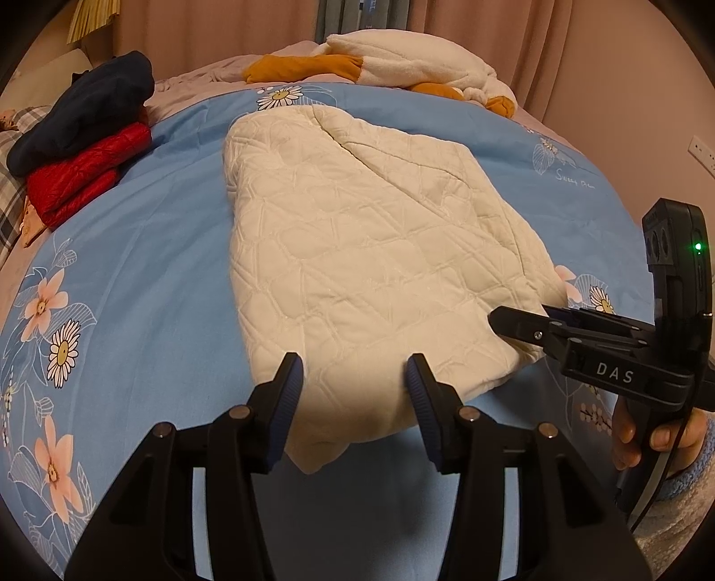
Operator: depth of the surface at (133,298)
1: 181 mm
2: 337 mm
Robot: 1: 181 mm
Operator: distance the surface at (171,137) and the surface at (328,118)
1: 376 mm
2: 534 mm
3: 760 mm
Robot: 1: 376 mm
Operator: does the camera sit more than 600 mm from the surface at (173,141)
1: No
2: Yes
Robot: 1: No
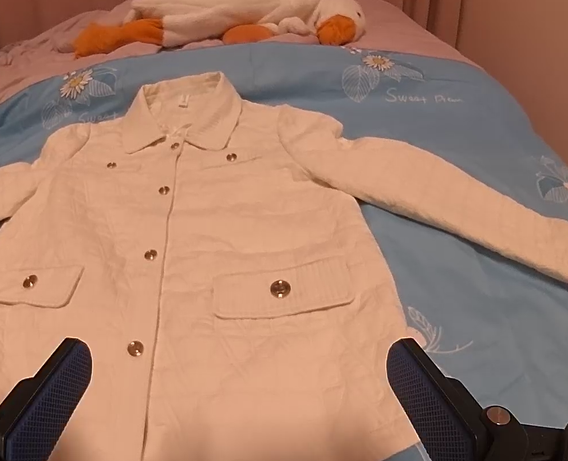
Operator: depth of the surface at (62,118)
1: 1221 mm
2: 562 mm
Robot: 2: 562 mm
Operator: distance the surface at (430,7) and the surface at (381,49)
1: 565 mm
2: 361 mm
3: 883 mm
4: 1381 mm
Robot: 3: 883 mm
Operator: does the camera sit more than 380 mm from the surface at (381,49)
1: No
2: Yes
Robot: 2: Yes
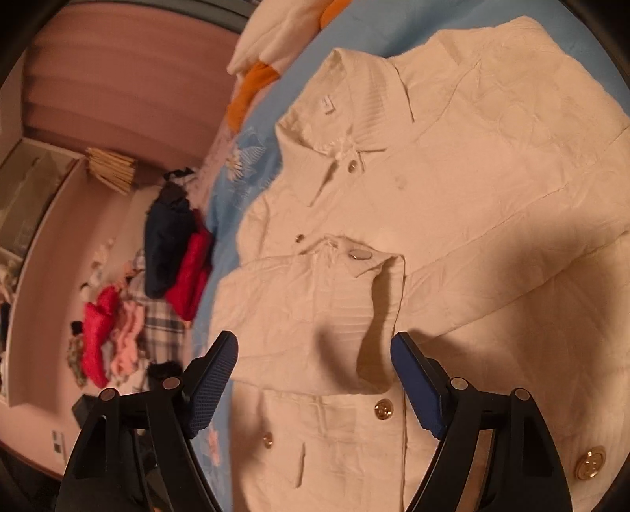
Operator: depth of the surface at (482,314)
1: 164 mm
2: 106 mm
Robot: 2: 106 mm
Operator: distance the surface at (343,184) and the surface at (482,314)
1: 68 mm
2: 111 mm
3: 41 mm
4: 182 mm
Robot: 4: 182 mm
Operator: does the camera sit more than 500 mm from the surface at (183,89)
1: No
2: Yes
Robot: 2: Yes
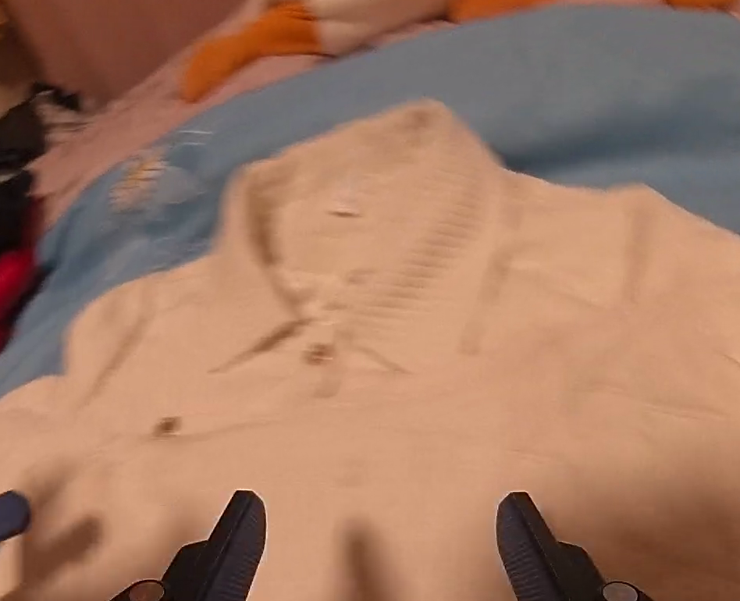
Operator: depth of the surface at (563,294)
1: 236 mm
2: 114 mm
3: 489 mm
Robot: 1: 236 mm
Operator: distance the surface at (539,109) and the surface at (502,217)
1: 114 mm
2: 192 mm
Robot: 1: 114 mm
Operator: does the camera sit more than 100 mm from the surface at (599,45)
1: Yes
2: No
Robot: 1: Yes
